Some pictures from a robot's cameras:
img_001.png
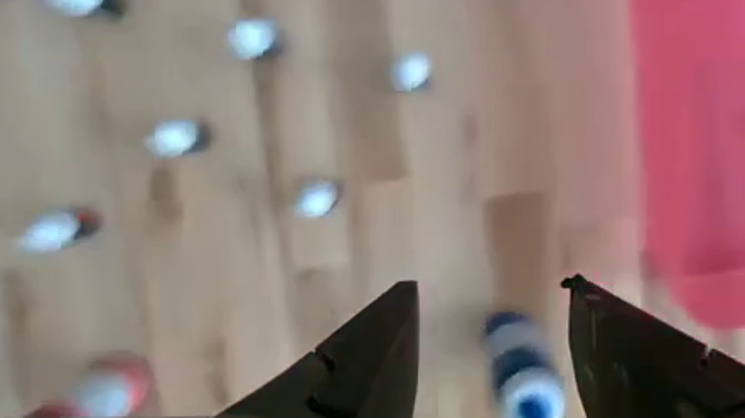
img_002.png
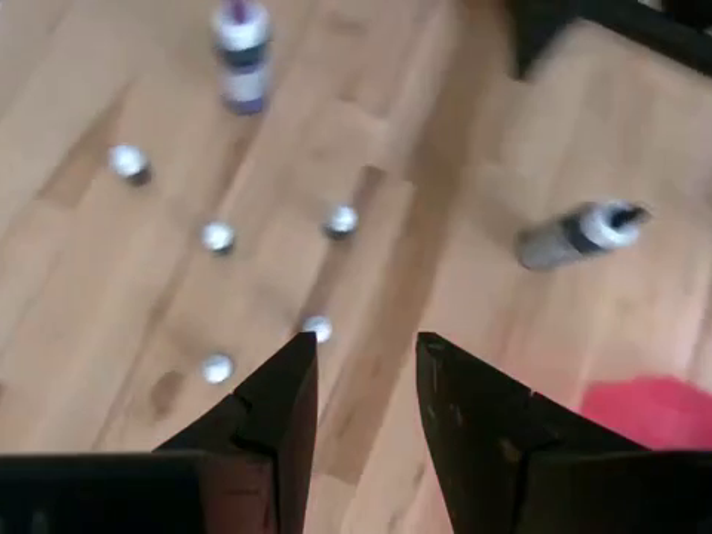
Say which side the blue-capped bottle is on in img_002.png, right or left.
left
